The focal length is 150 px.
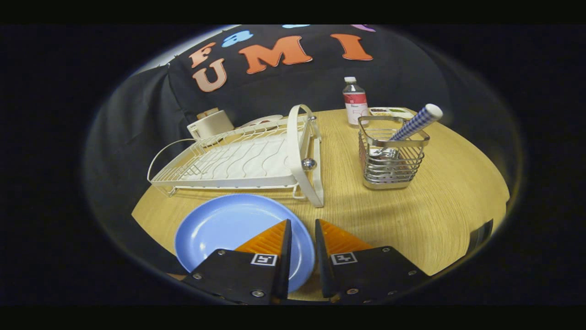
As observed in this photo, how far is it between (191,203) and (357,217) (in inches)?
13.87

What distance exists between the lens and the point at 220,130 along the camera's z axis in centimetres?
59.6

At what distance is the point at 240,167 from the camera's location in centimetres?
35.0

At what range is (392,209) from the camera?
0.171 metres

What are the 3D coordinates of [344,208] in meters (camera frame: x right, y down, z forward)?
(0.066, 0.060, 0.198)

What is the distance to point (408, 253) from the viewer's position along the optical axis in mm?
110

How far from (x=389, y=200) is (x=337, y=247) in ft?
0.480

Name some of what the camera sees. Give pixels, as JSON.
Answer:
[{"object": "plate", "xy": [229, 224]}]

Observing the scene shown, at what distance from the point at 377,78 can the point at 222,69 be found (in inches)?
31.62

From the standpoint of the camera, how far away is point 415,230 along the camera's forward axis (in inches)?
5.12

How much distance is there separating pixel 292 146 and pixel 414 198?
197 mm

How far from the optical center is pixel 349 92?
1.099ft

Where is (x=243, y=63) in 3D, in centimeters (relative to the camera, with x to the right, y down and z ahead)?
(-27.0, -62.4, 52.6)

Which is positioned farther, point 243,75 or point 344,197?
point 243,75

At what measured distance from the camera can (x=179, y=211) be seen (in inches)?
10.78

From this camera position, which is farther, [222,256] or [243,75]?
[243,75]

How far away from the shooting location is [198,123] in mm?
485

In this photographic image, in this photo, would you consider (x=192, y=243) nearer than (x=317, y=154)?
Yes
